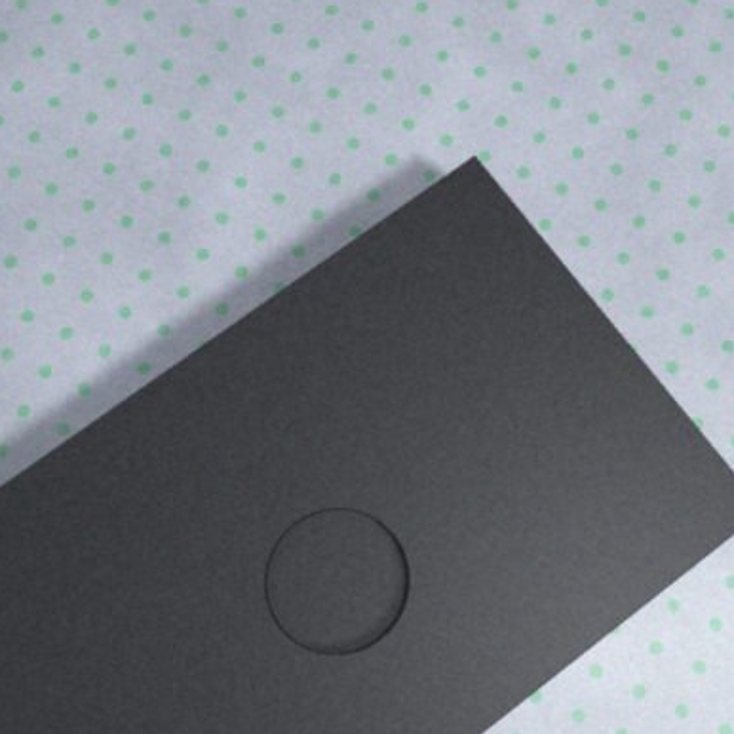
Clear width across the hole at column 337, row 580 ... 4 cm
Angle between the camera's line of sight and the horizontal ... 74°
